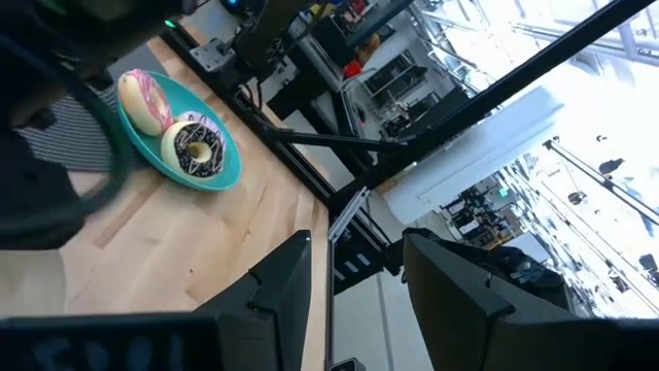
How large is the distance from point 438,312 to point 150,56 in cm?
67.0

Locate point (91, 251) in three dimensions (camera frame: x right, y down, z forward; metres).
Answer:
(-0.232, 0.060, 0.318)

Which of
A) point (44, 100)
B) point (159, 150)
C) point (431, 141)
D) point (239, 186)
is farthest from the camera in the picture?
point (431, 141)

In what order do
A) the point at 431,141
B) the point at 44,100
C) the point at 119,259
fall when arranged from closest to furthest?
the point at 44,100 < the point at 119,259 < the point at 431,141

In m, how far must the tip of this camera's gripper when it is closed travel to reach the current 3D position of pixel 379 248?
0.819

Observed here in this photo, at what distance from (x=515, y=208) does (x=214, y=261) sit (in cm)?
470.6

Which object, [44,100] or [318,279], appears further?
[318,279]

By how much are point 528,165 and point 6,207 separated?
4980 millimetres

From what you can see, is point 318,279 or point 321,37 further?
point 321,37

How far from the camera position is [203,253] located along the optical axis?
44.1 centimetres

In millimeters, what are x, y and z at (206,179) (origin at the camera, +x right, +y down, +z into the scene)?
(-180, -13, 477)

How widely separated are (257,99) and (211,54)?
0.181 m

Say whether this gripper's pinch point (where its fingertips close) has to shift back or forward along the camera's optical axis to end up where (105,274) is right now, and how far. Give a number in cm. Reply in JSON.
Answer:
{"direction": "forward", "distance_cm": 20.7}

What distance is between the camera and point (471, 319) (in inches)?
2.67

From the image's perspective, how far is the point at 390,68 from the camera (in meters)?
4.311

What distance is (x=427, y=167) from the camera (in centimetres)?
378.9

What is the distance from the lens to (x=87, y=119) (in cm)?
39.9

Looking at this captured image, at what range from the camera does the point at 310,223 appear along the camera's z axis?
0.754 m

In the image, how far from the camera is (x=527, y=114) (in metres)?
3.448

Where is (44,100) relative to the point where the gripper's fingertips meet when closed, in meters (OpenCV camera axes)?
(-0.161, -0.066, 0.063)

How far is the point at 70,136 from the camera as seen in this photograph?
1.201 ft

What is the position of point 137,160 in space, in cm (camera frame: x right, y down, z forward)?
(-25.5, -3.8, 43.3)

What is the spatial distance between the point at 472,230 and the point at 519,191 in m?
0.793

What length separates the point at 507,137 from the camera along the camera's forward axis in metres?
3.470

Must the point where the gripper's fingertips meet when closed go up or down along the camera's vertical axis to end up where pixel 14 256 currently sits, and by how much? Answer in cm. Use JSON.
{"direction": "down", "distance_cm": 3.1}

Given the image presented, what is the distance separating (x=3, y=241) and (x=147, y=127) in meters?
0.308

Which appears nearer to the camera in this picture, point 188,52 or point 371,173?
point 188,52
